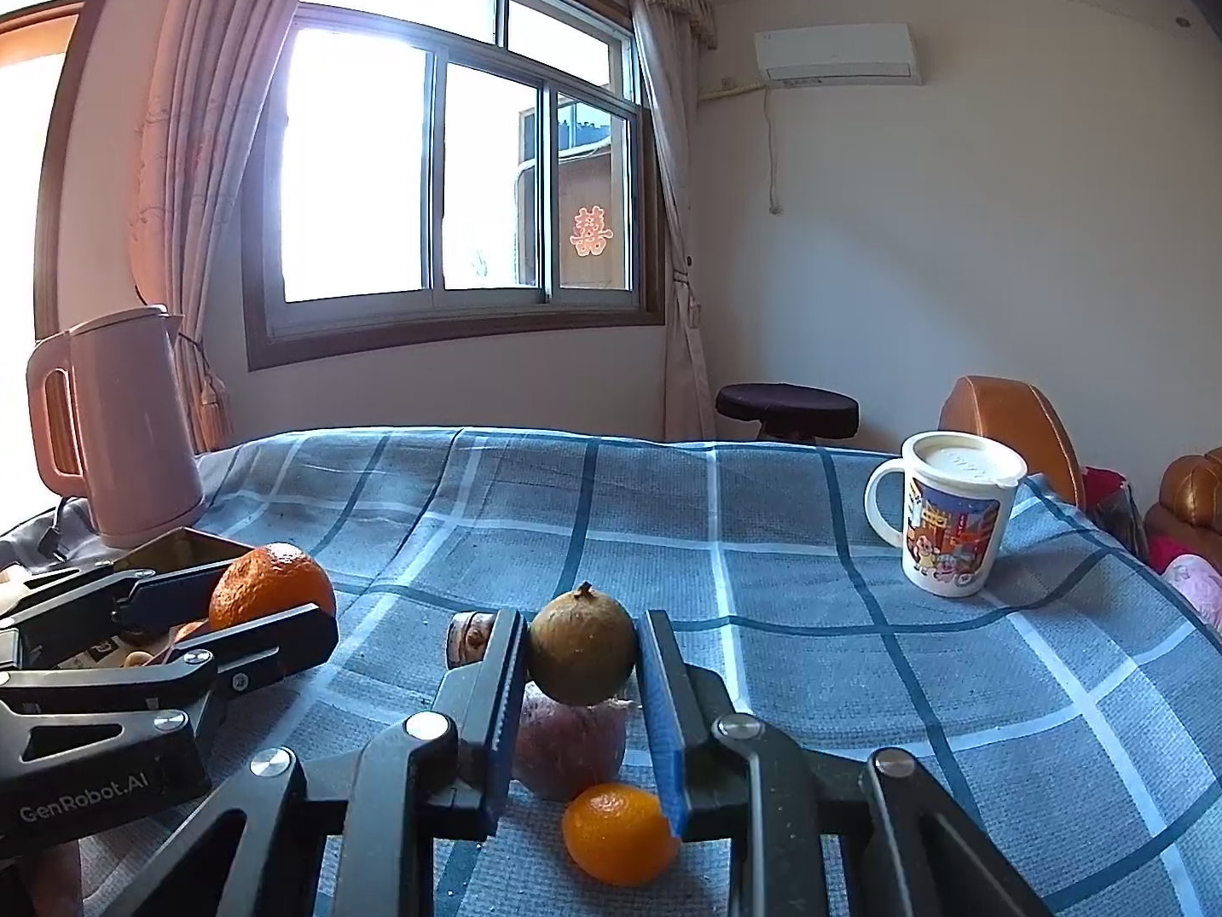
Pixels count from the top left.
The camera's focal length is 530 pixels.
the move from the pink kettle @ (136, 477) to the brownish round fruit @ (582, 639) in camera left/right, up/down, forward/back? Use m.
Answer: Right: 0.43 metres, down: 0.04 metres and back: 0.27 metres.
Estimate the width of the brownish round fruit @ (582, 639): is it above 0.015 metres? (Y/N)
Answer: Y.
